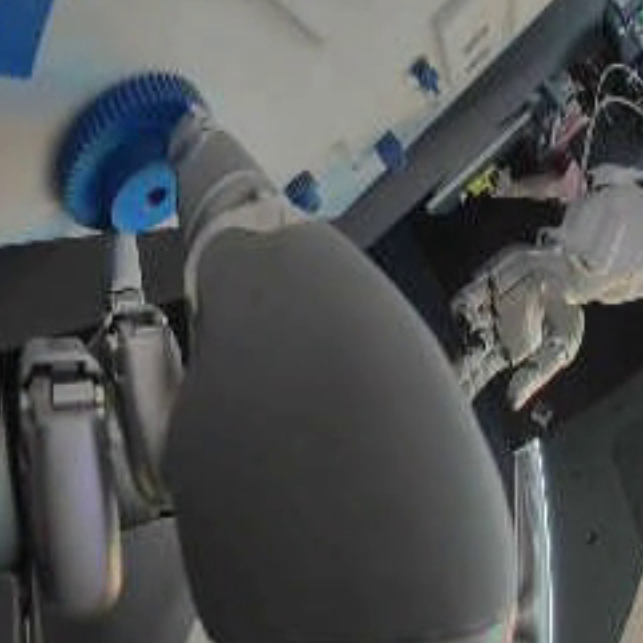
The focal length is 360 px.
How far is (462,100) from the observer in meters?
0.347

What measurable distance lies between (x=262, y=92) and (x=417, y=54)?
0.402 ft

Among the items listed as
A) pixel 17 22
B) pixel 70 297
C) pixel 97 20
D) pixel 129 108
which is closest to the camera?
pixel 17 22

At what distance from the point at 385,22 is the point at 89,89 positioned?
13.8 centimetres

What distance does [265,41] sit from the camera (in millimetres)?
116

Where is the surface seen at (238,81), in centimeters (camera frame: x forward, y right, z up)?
(12.5, -2.9, 7.5)

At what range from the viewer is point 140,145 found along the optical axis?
9.9cm

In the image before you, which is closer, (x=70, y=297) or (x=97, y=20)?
(x=97, y=20)

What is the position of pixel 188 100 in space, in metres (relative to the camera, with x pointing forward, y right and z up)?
(0.104, -0.041, 0.059)

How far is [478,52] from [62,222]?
0.296 meters

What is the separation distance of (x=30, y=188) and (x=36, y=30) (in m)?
0.073

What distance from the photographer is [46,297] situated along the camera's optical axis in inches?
6.25

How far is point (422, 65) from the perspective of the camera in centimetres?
21.4

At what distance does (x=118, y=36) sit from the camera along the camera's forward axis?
7.5 centimetres

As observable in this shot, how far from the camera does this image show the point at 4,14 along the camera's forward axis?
0.033 m

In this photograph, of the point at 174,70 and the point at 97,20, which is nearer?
the point at 97,20

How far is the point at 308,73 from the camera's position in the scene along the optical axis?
0.151 metres
